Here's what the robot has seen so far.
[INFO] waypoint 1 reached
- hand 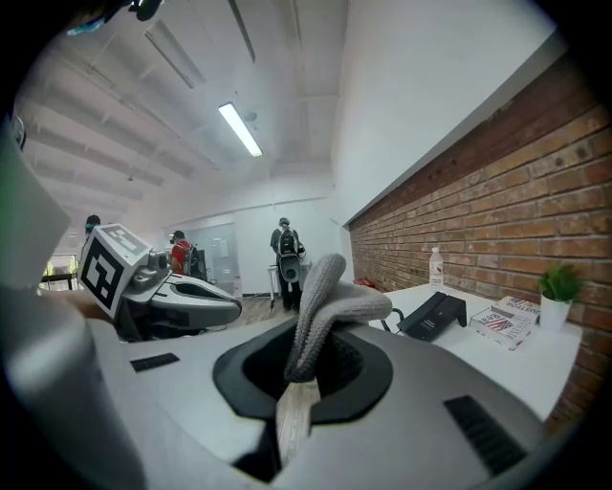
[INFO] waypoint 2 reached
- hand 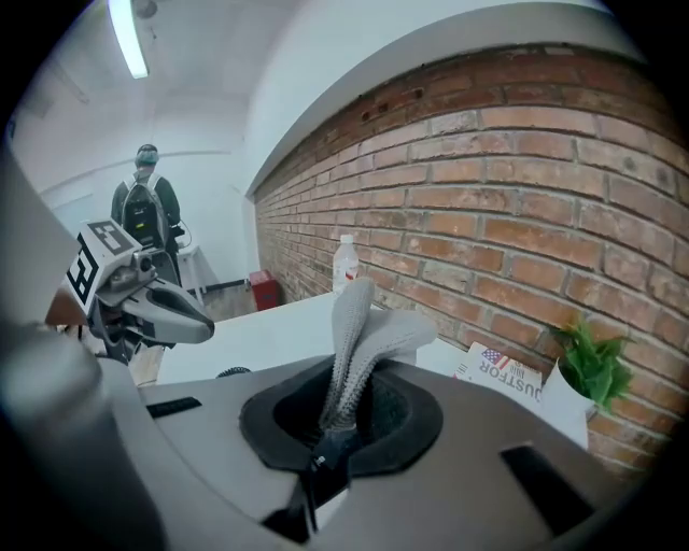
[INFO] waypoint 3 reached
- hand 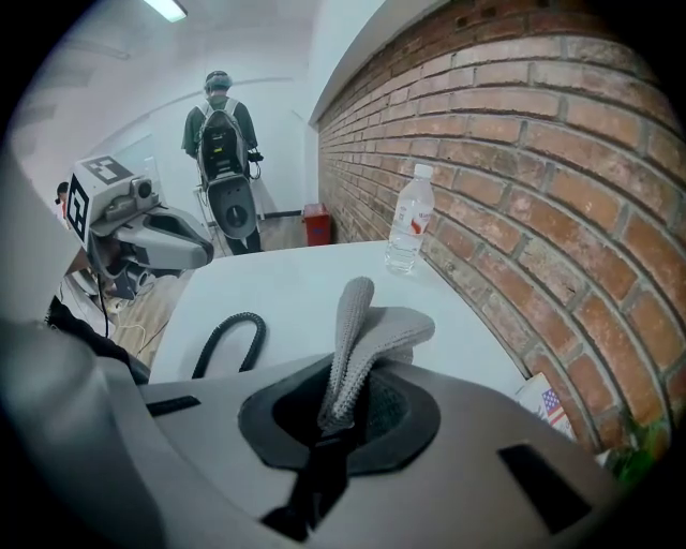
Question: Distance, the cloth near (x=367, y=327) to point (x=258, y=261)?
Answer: 0.36 meters

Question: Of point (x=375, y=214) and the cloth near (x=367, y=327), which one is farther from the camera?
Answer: point (x=375, y=214)

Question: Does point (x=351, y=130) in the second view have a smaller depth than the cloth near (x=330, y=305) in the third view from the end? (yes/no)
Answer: no

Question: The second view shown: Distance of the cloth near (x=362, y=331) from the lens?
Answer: 0.10 meters

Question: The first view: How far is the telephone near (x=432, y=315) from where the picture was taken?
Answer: 0.32 meters

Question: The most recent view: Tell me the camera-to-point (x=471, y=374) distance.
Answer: 0.19 meters

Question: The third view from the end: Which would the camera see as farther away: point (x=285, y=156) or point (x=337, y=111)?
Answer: point (x=285, y=156)

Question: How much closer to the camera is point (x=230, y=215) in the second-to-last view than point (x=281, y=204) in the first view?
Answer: 1.18 meters

